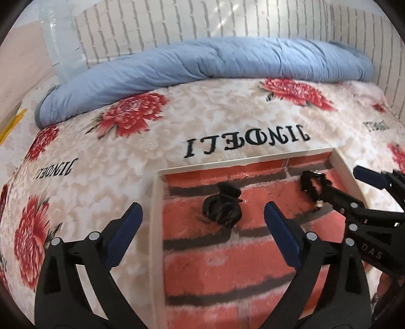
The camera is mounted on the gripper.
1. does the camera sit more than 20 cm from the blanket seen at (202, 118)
yes
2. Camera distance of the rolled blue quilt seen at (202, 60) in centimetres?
48.3
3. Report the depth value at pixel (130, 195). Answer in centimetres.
24.0
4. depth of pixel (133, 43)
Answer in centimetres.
68.7
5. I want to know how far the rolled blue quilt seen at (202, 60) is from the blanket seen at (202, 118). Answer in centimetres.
28.7
